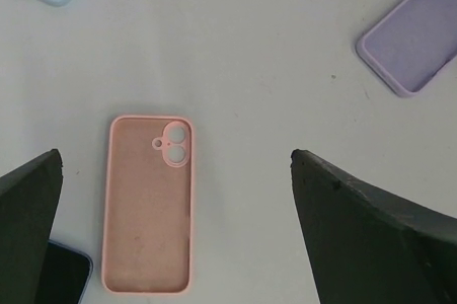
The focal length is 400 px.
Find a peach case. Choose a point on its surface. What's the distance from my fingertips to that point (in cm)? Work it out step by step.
Where the fingertips would meet: at (174, 159), depth ~ 14.9 cm
Peach case: at (150, 203), depth ~ 34.6 cm
Ahead = object depth - fingertip depth = 34.6 - 14.9 = 19.7 cm
Right of the fingertips ~ -2.4 cm
Down from the fingertips ~ 6.1 cm
Straight-line distance = sqrt(ahead**2 + right**2 + down**2) = sqrt(19.7**2 + (-2.4)**2 + 6.1**2) = 20.8 cm
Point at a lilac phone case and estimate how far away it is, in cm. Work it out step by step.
Location: (443, 15)
Edges: (402, 2), (454, 55)
Size in pixels = sqrt((454 - 402)**2 + (55 - 2)**2) = 74 px
Actual size ~ 7.4 cm
Depth = focal length * actual size / size in pixels = 400 * 7.4 / 74 = 40.0 cm
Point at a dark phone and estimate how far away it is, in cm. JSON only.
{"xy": [67, 269], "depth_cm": 32.5}
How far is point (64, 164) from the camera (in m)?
0.350
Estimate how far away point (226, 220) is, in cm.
34.6
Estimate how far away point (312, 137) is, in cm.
36.7
